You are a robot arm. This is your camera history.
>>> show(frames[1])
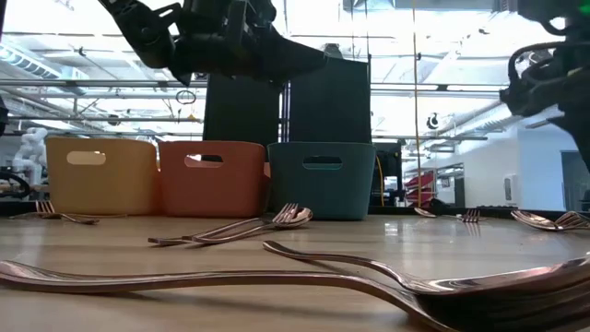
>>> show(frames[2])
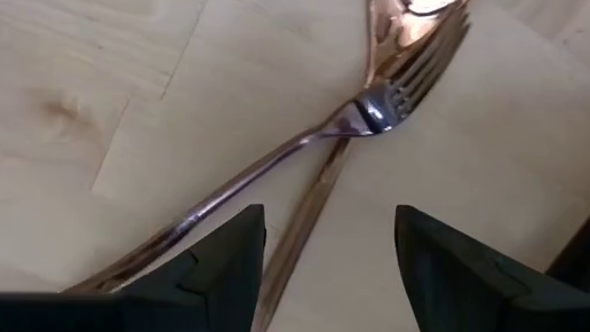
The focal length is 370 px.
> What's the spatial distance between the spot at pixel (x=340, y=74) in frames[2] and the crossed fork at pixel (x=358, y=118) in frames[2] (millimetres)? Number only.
18
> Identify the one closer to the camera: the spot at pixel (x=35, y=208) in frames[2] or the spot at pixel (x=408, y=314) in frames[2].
spot at pixel (x=35, y=208) in frames[2]
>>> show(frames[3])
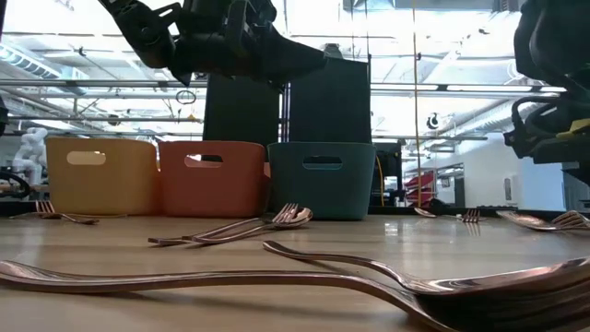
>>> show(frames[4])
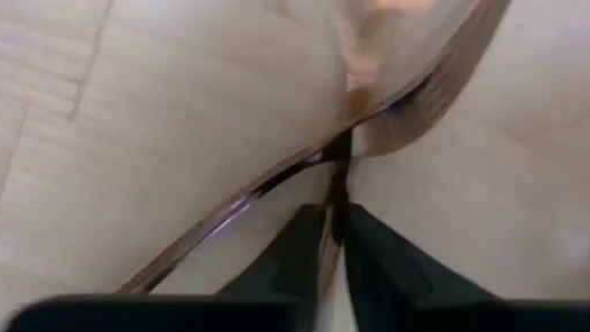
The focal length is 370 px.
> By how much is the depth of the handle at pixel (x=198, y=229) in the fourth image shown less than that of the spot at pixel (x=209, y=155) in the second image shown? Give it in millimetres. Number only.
51
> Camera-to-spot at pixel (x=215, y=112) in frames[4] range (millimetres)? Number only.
89
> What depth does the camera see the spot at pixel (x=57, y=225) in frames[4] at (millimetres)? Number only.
95
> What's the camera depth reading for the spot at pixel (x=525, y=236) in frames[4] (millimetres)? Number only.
117
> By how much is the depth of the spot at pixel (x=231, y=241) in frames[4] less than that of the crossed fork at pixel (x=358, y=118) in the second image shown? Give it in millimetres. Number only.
45
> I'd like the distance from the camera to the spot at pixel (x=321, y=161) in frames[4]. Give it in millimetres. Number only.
94
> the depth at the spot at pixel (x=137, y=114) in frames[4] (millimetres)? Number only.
87
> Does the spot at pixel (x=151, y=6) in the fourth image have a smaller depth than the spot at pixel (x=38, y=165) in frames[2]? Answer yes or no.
Yes.
